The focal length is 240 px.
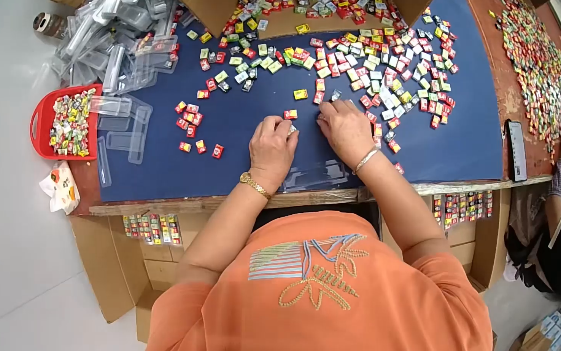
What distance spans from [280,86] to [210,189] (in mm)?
263

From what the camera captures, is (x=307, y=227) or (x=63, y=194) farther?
(x=63, y=194)

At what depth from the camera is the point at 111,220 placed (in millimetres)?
670

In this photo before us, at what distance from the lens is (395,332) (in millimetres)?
160

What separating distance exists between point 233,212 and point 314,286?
0.652 feet

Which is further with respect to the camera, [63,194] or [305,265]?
[63,194]

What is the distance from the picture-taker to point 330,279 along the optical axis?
227 mm

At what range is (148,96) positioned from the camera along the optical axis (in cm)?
47.5

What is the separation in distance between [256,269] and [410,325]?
17.7 cm

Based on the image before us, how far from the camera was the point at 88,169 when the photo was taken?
0.512 meters

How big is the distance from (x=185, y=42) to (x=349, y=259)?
55.1 cm

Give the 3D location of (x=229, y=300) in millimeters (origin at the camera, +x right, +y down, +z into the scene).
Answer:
(-51, 130, 215)

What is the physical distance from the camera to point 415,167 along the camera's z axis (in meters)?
0.437

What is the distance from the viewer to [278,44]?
1.448ft

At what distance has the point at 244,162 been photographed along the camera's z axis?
478mm

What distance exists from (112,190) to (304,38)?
0.606 m

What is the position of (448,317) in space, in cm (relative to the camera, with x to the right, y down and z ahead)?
(17.2, 13.5, 15.5)

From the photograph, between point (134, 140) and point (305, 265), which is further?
point (134, 140)

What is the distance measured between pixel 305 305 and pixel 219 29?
21.20 inches

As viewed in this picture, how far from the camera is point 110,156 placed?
49.4 cm

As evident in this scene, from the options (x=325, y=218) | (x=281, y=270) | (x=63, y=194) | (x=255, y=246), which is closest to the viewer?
(x=281, y=270)

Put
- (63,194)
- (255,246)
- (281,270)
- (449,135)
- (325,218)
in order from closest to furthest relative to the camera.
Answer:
(281,270) < (255,246) < (325,218) < (449,135) < (63,194)

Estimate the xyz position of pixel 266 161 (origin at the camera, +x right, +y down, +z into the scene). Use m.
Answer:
(-0.023, -0.024, 0.399)
